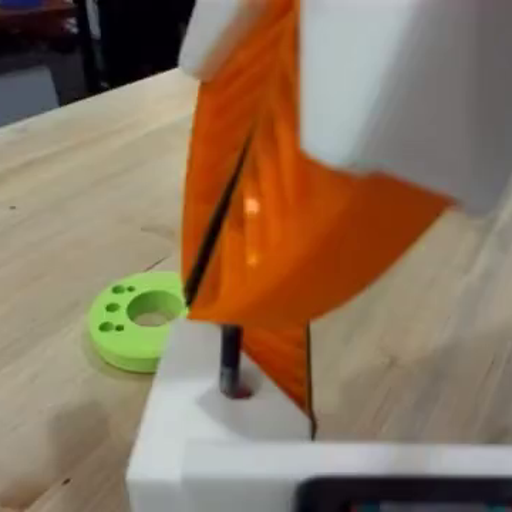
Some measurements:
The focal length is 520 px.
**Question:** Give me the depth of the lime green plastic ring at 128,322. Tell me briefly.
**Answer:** 14.1 inches or so.

